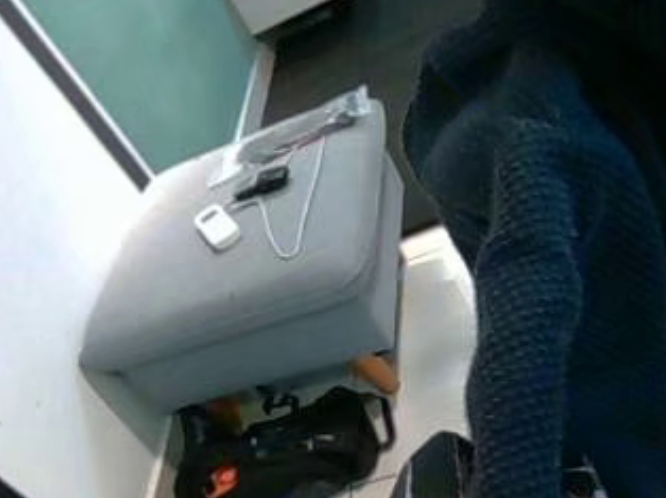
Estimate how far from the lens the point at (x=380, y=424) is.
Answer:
Somewhere near 128.9cm.
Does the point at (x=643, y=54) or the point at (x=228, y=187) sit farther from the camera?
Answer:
The farther one is the point at (x=228, y=187).
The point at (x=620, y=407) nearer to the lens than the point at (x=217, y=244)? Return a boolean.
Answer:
true
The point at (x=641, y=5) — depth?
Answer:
Maybe 8.7cm.
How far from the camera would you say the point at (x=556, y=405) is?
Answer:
7.6cm.
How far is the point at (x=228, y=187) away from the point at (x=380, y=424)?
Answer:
About 45.3cm, straight-line.
